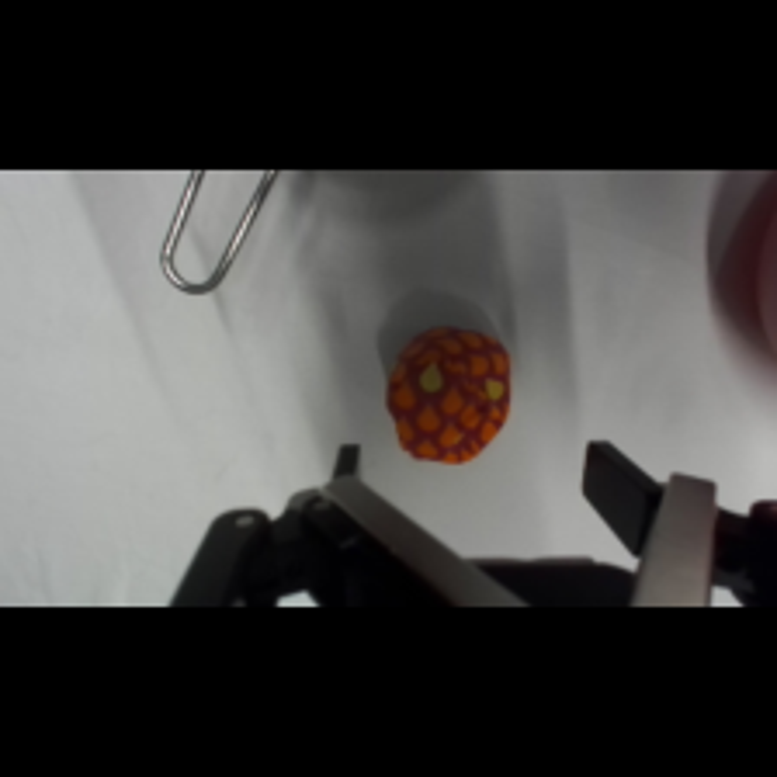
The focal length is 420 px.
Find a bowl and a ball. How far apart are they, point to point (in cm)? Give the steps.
Bowl: pixel (754, 261), depth ~ 21.9 cm
Ball: pixel (449, 397), depth ~ 19.2 cm
Gap in the image plane ~ 17.8 cm
Depth gap = 21.9 - 19.2 = 2.7 cm
Distance = sqrt(gap in the image plane**2 + depth gap**2) = sqrt(17.8**2 + 2.7**2) = 18.0 cm
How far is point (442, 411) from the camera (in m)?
0.194
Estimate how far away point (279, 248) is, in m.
0.225
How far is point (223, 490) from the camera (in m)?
0.272
